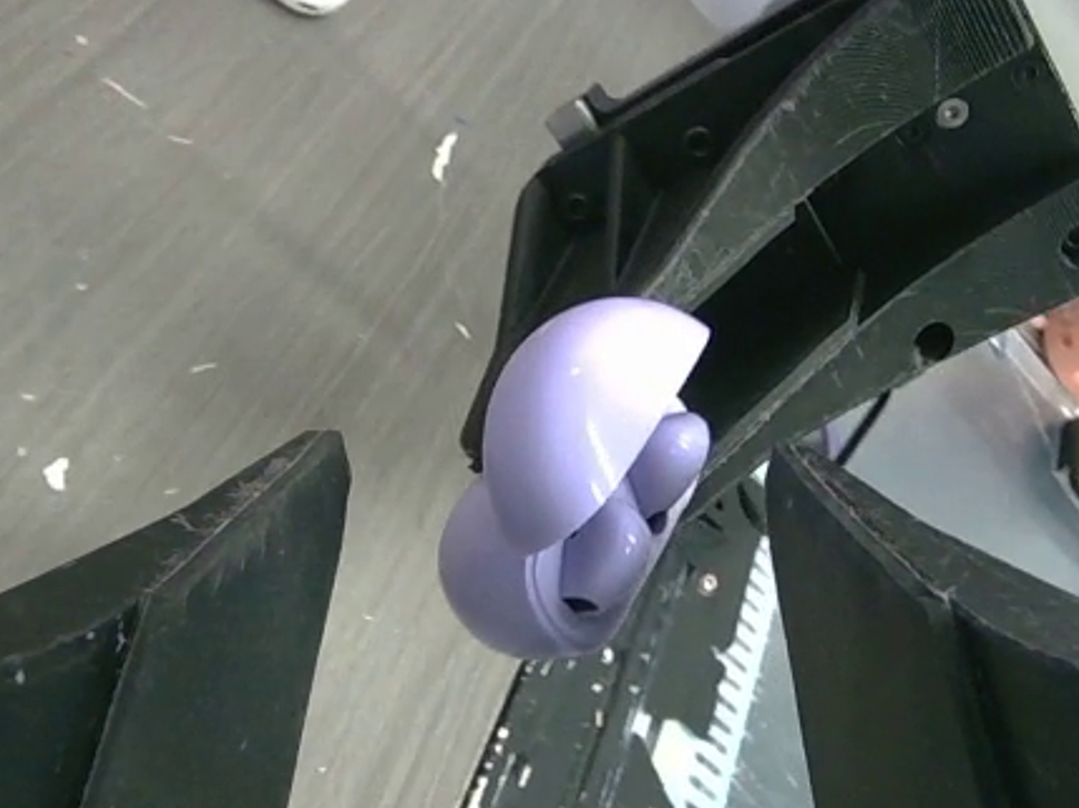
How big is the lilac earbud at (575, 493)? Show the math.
True size ≈ 5.1 cm
Endpoints: (520, 655), (642, 300)
Size in the image = √((642 - 520)² + (655 - 300)²) = 375 px
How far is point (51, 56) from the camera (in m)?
0.37
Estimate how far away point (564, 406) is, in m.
0.12
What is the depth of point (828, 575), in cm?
11.3
